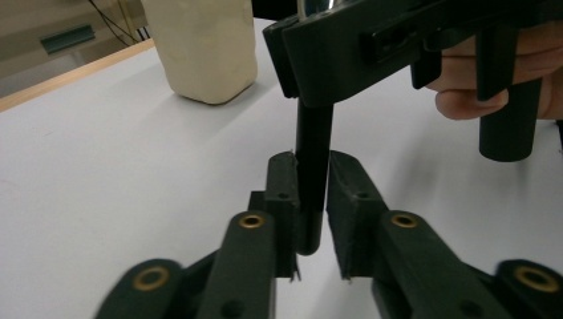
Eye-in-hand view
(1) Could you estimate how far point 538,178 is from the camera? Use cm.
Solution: about 20.5cm
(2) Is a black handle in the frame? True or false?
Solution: true
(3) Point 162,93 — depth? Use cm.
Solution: about 33.1cm
